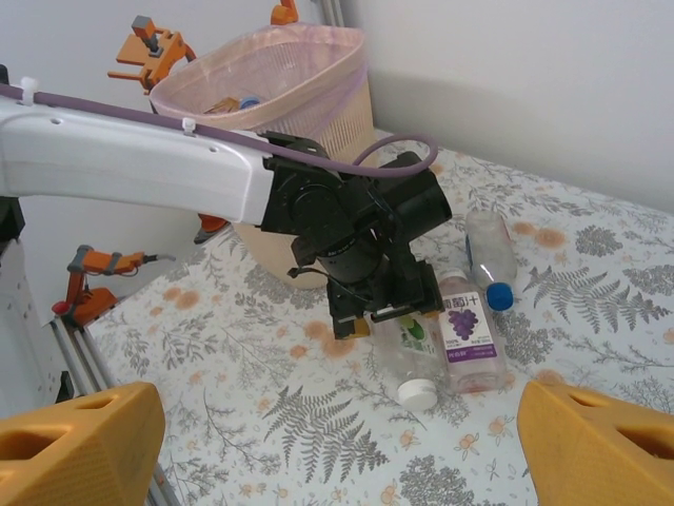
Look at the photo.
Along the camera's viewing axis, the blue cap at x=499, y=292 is 50.6 cm out.
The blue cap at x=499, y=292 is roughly 3.1 cm across.
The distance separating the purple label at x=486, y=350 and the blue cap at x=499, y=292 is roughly 8.7 cm.
